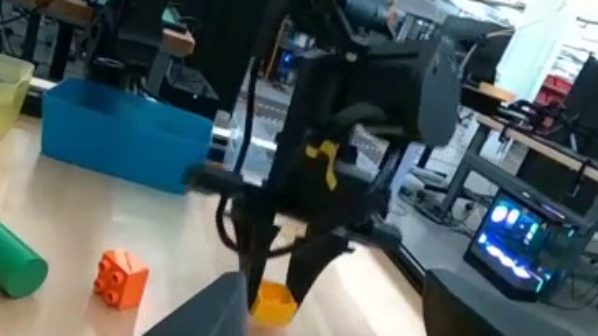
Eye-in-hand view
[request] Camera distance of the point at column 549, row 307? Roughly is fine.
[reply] 131 inches
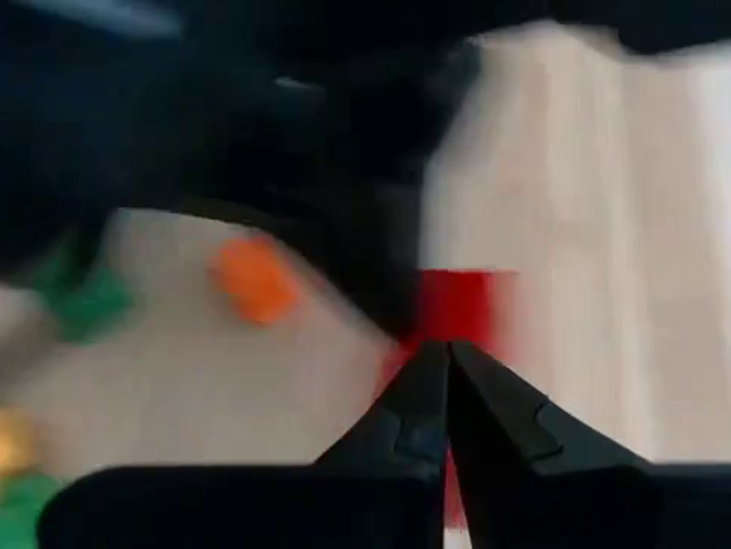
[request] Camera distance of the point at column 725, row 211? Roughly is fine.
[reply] 10 inches
